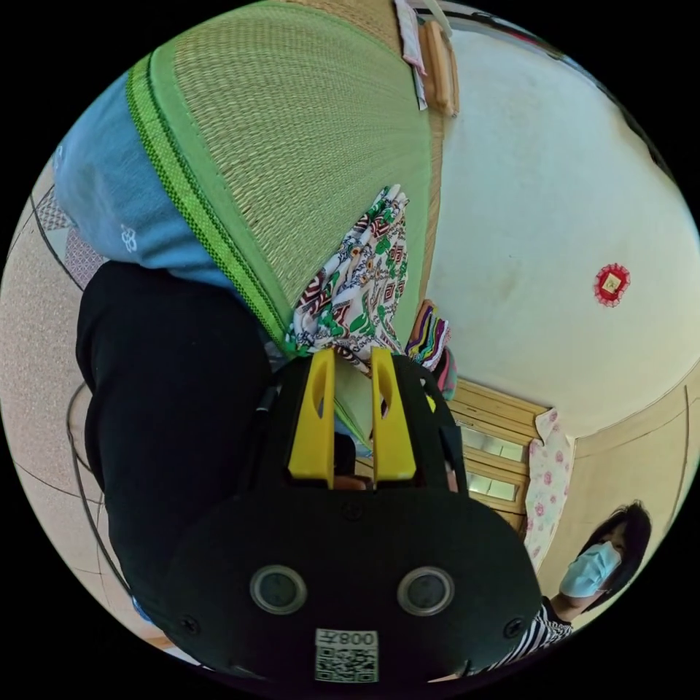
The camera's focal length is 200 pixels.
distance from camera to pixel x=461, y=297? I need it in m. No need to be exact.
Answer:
around 2.4 m
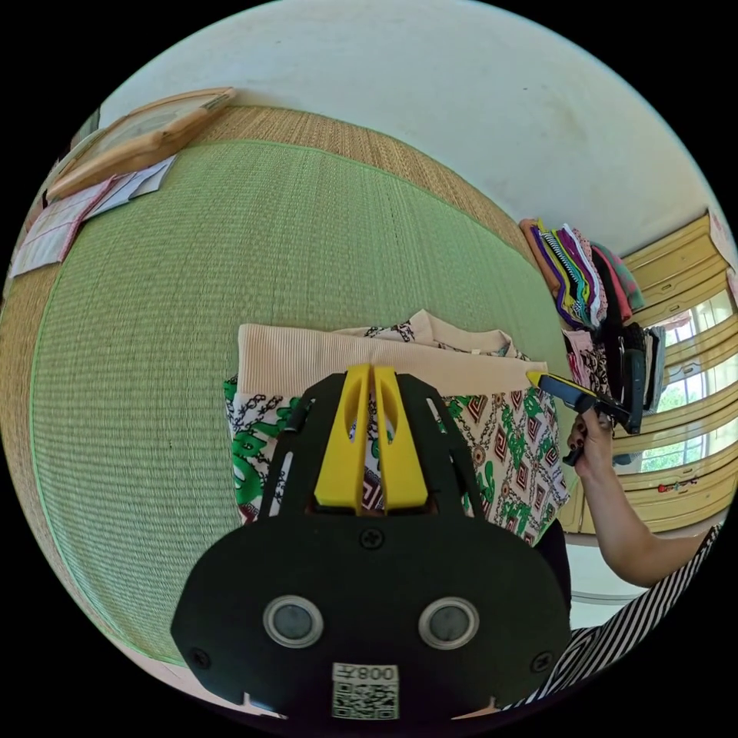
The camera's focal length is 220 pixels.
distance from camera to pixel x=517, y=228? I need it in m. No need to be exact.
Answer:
around 1.3 m
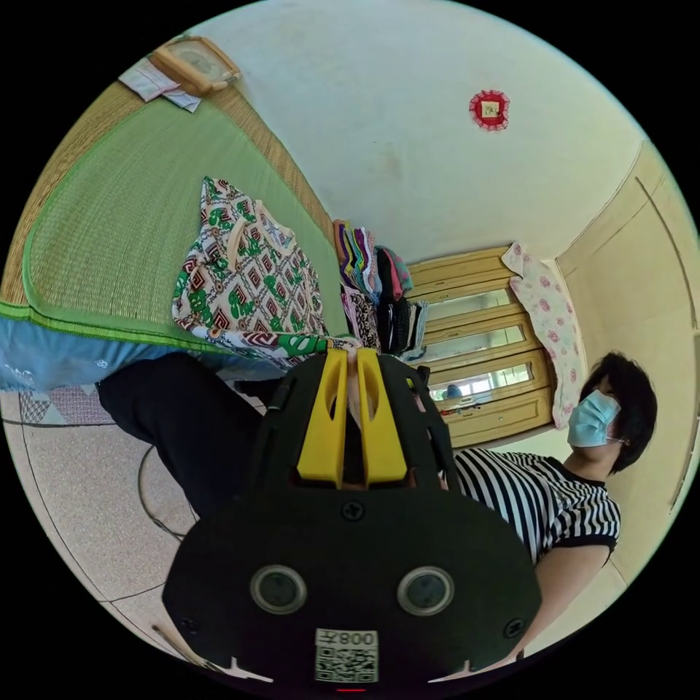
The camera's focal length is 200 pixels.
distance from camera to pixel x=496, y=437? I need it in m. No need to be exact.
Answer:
around 3.0 m
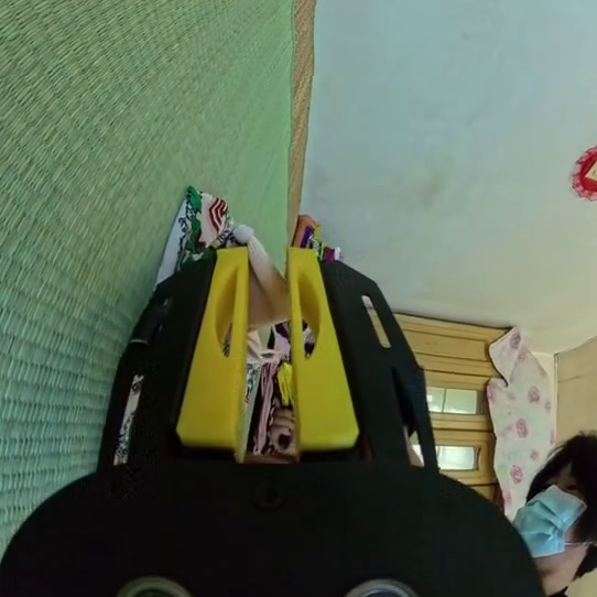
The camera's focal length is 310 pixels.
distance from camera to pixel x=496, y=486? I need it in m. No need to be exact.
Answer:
around 3.2 m
